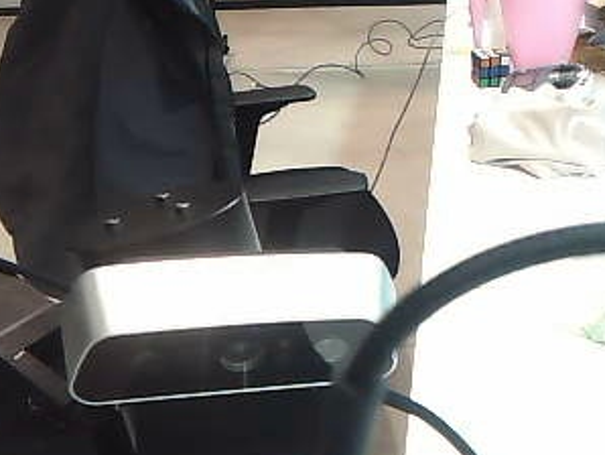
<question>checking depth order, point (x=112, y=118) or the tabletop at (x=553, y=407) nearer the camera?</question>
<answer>The tabletop at (x=553, y=407) is nearer the lens.</answer>
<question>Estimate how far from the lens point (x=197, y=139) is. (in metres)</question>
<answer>Estimated at 1.612 m.</answer>
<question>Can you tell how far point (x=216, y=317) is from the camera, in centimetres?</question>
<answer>Depth: 20.9 cm.</answer>
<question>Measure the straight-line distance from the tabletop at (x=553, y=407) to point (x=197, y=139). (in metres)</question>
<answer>It's about 0.946 m.</answer>
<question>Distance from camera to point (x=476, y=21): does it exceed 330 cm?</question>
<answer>No</answer>
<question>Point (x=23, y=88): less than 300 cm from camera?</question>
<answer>Yes</answer>
